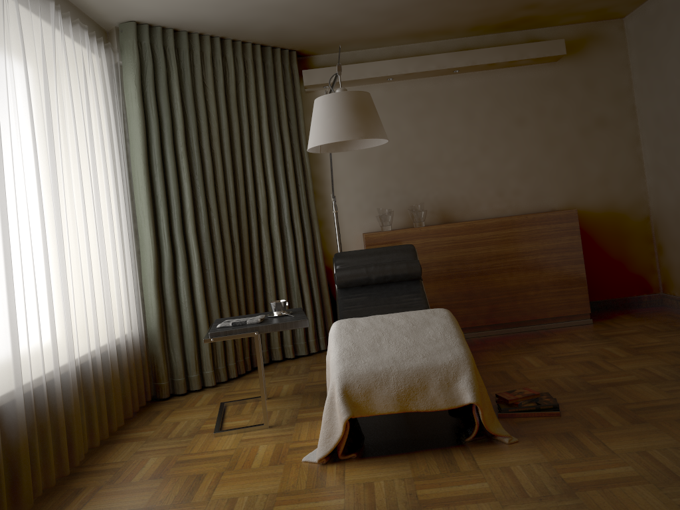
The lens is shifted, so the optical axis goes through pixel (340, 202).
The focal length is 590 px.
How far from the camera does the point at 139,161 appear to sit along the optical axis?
3809 mm

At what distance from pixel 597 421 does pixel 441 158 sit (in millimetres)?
2817

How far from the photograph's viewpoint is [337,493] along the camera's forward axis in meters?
2.18

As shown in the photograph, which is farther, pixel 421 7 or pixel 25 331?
pixel 421 7

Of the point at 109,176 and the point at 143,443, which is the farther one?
the point at 109,176

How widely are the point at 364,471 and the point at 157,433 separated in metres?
1.34

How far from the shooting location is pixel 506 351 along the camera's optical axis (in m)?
4.00

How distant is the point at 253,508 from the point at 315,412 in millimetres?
1038

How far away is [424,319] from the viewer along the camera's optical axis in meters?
2.81

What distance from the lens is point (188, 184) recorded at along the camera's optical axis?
3997 mm

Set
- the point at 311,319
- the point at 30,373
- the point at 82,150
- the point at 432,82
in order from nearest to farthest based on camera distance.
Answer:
the point at 30,373 < the point at 82,150 < the point at 311,319 < the point at 432,82

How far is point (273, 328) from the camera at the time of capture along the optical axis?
3056mm

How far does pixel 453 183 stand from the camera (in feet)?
16.5

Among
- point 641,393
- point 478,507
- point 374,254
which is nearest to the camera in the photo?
point 478,507

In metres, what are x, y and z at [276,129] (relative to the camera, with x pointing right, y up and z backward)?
(-0.50, 0.57, -4.64)

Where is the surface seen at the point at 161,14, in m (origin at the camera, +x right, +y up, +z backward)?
(-1.15, 1.21, -3.80)

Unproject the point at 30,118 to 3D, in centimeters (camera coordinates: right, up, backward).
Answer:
(-139, 38, -264)

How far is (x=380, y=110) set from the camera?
5.06 meters

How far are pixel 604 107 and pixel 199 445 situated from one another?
4184mm

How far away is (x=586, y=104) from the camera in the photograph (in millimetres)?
5041

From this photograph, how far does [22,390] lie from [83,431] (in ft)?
2.04

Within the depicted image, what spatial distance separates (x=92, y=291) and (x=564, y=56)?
4.01 m

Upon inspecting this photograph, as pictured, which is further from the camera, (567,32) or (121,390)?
(567,32)
